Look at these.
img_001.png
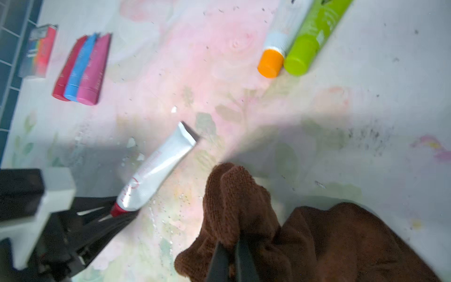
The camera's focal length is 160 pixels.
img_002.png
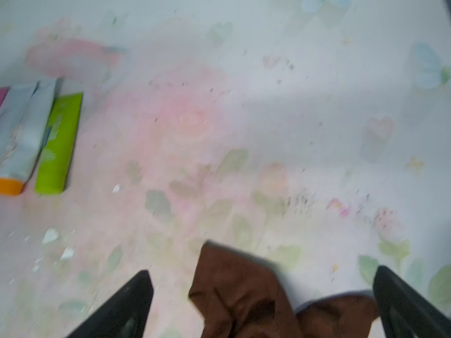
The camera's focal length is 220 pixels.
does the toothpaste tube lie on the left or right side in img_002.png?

left

